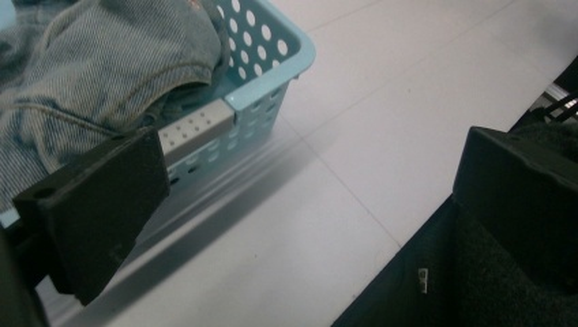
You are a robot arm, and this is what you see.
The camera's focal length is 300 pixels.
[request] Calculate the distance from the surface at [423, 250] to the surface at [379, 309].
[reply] 6.1 cm
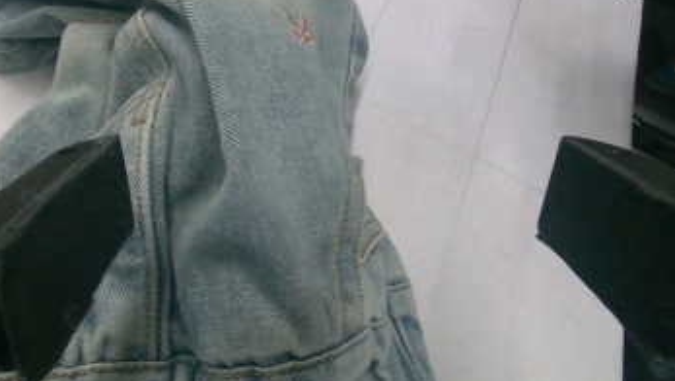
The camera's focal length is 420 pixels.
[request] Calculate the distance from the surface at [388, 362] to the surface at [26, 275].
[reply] 12.4 cm
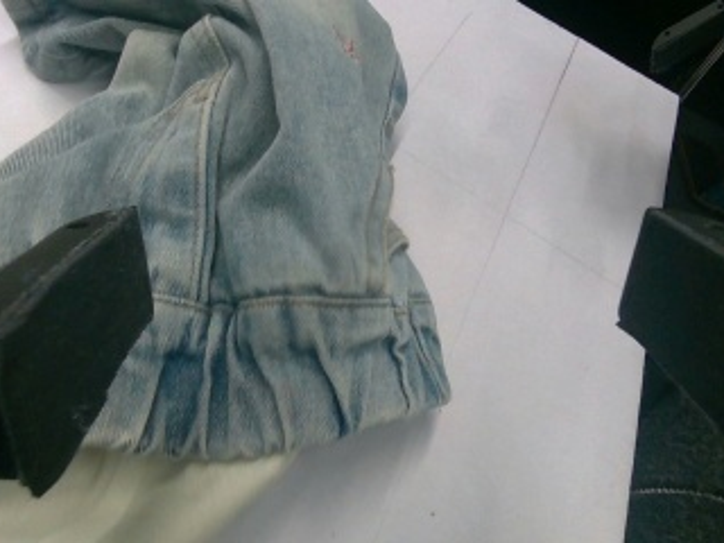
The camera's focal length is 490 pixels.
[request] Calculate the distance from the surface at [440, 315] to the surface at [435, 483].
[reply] 8.2 cm
